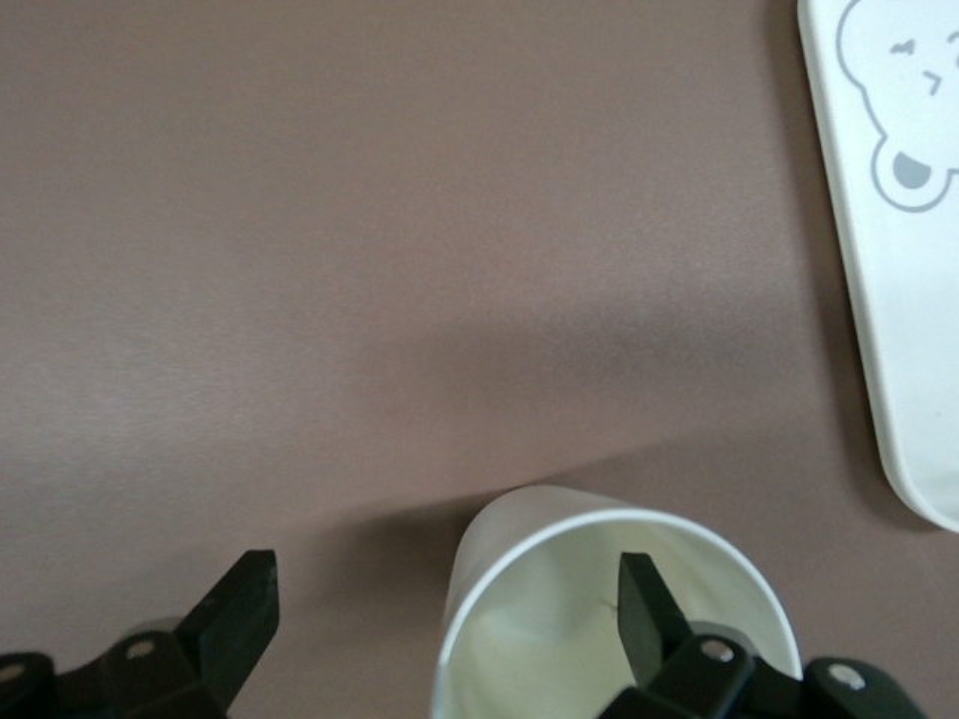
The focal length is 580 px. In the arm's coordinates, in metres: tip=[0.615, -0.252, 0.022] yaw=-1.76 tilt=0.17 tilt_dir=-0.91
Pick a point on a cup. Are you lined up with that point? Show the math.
Cup: pixel (531, 650)
Where the gripper would land: (447, 585)
Error right in the image ≈ 0.029 m
Error up in the image ≈ -0.033 m
Image right, in the arm's axes = (cos(yaw), sin(yaw)) = (cos(-1.76), sin(-1.76)) = (-0.188, -0.982)
Image up, in the arm's axes = (-sin(yaw), cos(yaw)) = (0.982, -0.188)
Move = error right * image right + error up * image up = 0.029 * (-0.188, -0.982) + (-0.033) * (0.982, -0.188) = (-0.038, -0.022) m
Goal = tip + move = (0.615, -0.252) + (-0.038, -0.022) = (0.577, -0.274) m
Distance to move = sqrt((-0.038)^2 + (-0.022)^2) = 0.044 m
Lined up (within 0.02 m)? 0.044 >= 0.02, so no
